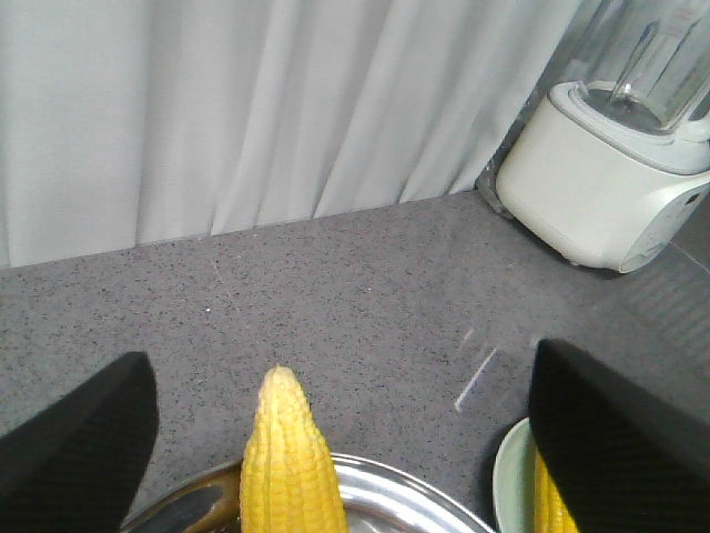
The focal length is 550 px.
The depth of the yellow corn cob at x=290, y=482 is 0.224 m.
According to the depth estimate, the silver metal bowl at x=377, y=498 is 0.271 m from the camera.
